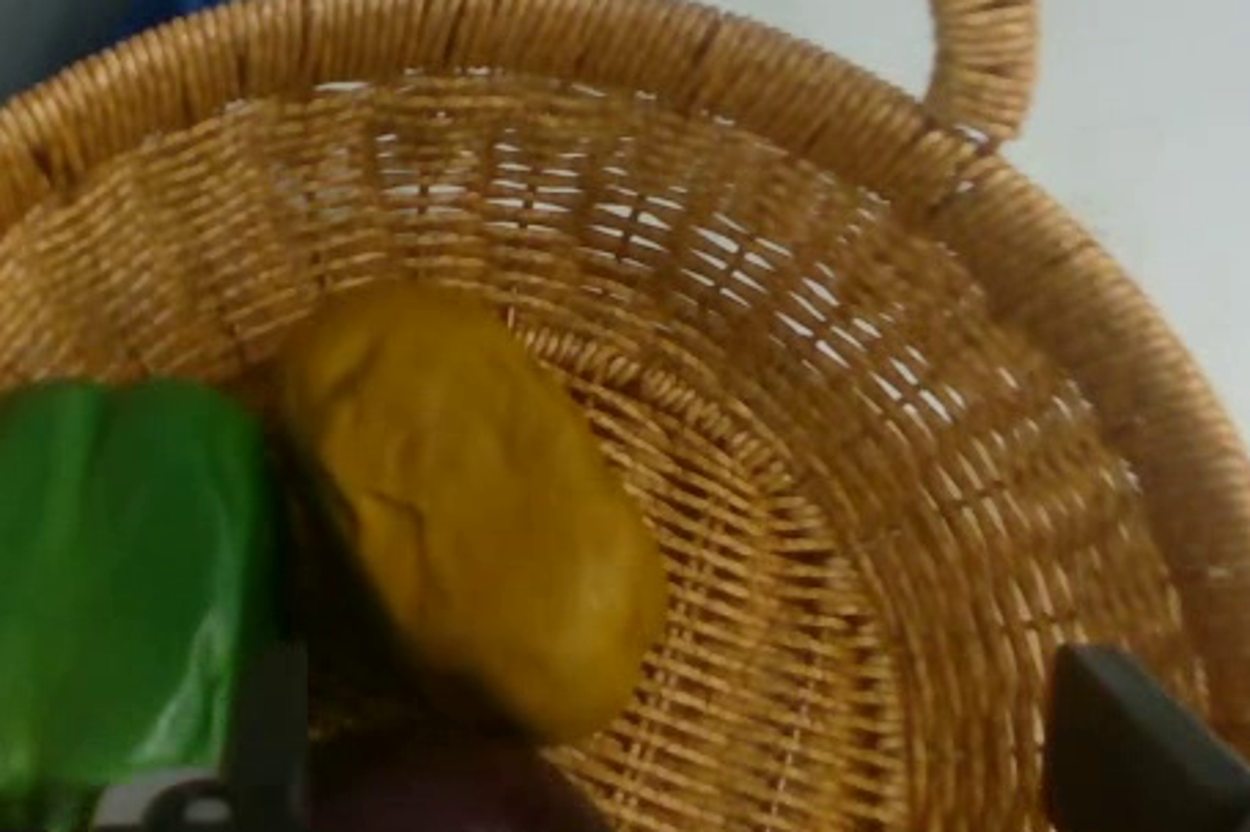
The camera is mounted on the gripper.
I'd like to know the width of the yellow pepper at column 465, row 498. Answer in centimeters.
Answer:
roughly 4.9 cm
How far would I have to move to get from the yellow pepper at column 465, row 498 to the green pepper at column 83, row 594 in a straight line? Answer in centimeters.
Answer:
6.7 cm
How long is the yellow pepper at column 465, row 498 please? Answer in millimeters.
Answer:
I'd guess 90 mm.
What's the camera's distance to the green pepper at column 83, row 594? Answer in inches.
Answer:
Approximately 10.7 in.
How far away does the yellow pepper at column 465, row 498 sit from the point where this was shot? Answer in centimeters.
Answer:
It's roughly 28.8 cm from the lens.
